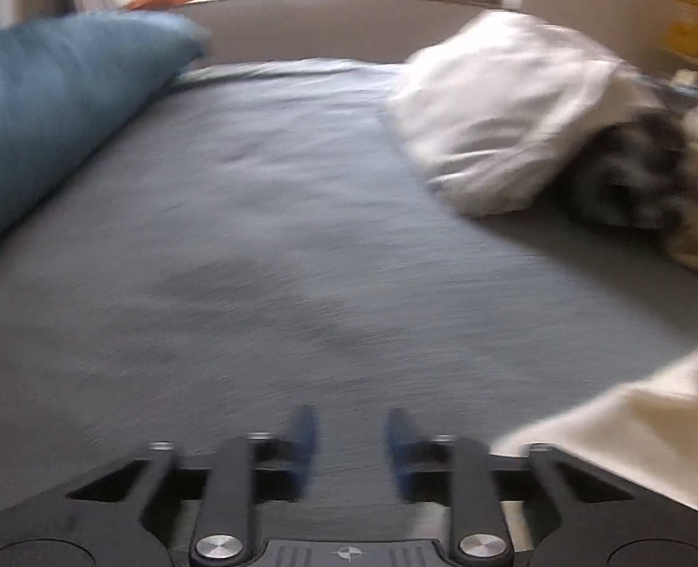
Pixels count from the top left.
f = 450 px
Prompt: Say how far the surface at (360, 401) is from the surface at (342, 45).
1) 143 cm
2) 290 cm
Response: 1) 143 cm

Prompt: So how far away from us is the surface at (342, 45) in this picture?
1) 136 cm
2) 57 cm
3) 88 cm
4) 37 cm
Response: 1) 136 cm

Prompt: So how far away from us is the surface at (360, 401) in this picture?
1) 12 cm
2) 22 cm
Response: 2) 22 cm

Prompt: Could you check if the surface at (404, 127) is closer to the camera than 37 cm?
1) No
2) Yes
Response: 1) No

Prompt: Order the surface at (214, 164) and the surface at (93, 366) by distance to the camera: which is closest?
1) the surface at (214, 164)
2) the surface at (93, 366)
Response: 2) the surface at (93, 366)

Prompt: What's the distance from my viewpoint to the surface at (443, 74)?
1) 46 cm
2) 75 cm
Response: 1) 46 cm

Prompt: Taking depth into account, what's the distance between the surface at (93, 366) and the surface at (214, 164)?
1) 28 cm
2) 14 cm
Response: 1) 28 cm

